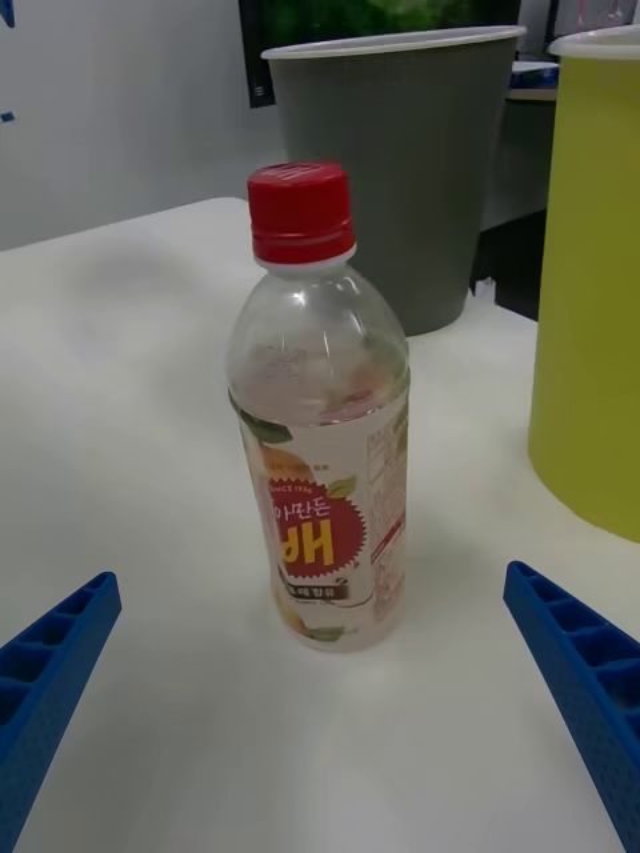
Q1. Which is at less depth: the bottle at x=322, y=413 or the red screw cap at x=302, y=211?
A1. red screw cap

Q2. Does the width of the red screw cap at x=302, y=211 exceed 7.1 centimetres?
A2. no

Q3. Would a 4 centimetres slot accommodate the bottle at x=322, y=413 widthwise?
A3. no

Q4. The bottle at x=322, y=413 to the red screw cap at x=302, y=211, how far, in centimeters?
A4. 6.1

